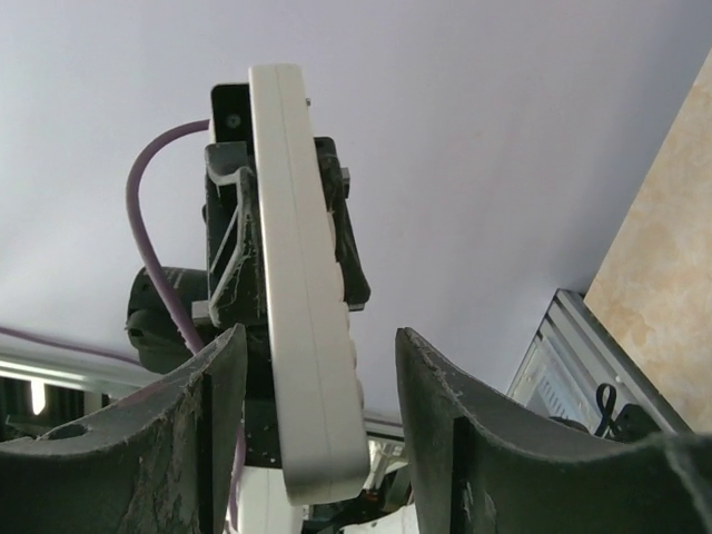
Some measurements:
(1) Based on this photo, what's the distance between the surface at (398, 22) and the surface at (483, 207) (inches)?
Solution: Just about 9.6 in.
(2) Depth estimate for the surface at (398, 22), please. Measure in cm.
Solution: It's about 52.2 cm away.
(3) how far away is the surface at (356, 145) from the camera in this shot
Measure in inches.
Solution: It's about 22.9 in away.
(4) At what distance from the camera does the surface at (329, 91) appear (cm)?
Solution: Its depth is about 55.2 cm.
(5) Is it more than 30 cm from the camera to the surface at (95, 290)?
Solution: Yes
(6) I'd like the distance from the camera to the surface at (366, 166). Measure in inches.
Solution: That's 23.4 in.
